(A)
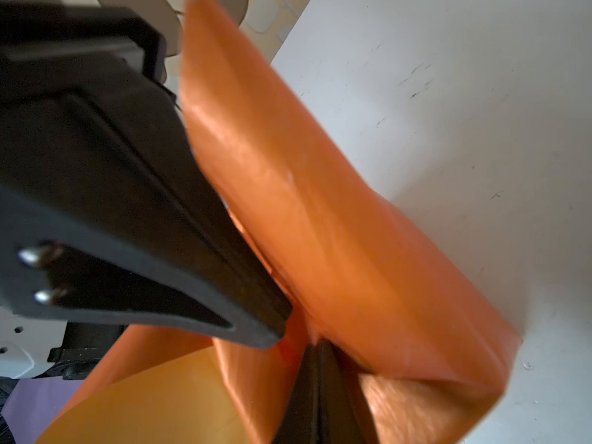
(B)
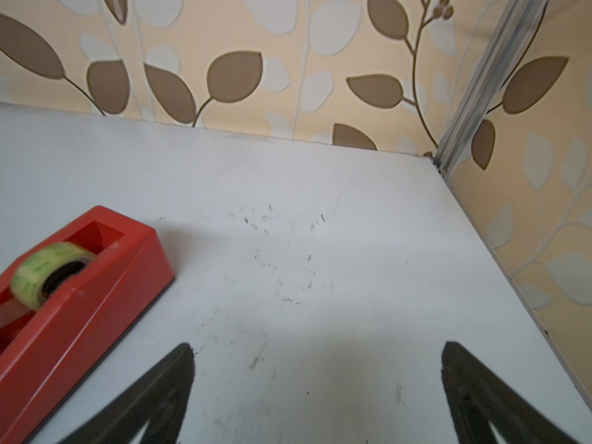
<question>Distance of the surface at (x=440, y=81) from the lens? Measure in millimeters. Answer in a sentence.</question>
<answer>The camera is 422 mm from the surface at (x=440, y=81).</answer>
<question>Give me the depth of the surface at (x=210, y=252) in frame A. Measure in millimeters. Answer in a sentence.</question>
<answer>It's 69 mm away.</answer>
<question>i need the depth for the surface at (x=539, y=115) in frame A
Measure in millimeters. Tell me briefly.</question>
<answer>Roughly 170 mm from the viewpoint.</answer>
